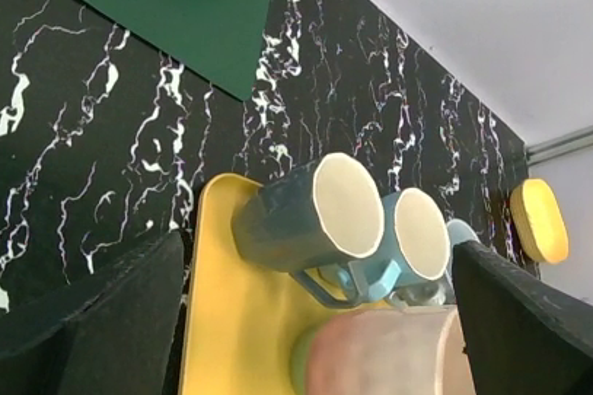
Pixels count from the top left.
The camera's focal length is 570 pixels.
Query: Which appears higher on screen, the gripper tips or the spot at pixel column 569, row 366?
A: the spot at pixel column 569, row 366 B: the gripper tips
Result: B
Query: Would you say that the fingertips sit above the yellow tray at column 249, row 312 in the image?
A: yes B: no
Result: A
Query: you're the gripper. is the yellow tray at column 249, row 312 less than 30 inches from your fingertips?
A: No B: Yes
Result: B
